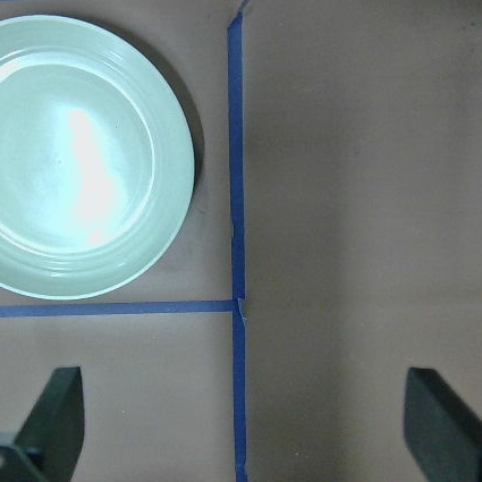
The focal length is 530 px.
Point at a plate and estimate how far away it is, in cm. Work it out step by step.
Location: (51, 150)
Edges: (51, 16), (51, 298)
Span in the image = 298 - 16 = 282 px
Real span: about 19.8 cm
Distance from the camera = focal length * real span / span in the image = 530 * 19.8 / 282 = 37.2 cm
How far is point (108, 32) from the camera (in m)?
0.341
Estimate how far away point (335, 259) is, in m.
0.404
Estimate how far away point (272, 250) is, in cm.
40.3
